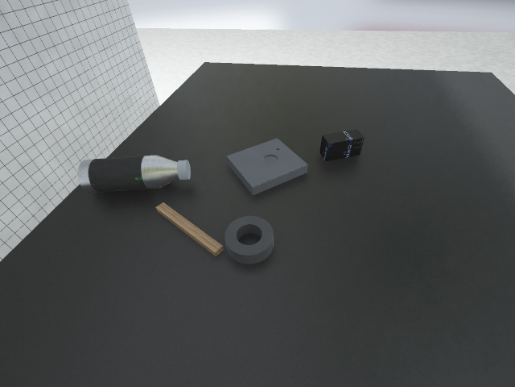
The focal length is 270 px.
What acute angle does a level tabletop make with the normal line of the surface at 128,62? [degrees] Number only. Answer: 0
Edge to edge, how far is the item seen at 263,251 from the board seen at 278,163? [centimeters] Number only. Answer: 5.7
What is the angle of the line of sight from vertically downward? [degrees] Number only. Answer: 46
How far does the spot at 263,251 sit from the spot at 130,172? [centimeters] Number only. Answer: 22.9
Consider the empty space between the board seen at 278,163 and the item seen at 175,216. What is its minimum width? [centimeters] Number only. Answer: 9.7
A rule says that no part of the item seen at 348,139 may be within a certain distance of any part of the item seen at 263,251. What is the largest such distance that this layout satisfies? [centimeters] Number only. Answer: 17.7
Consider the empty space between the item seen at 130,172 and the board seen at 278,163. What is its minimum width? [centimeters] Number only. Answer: 6.4
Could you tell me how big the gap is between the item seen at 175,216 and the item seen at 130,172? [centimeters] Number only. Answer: 3.0
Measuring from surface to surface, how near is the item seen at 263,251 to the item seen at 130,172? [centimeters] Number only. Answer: 11.4
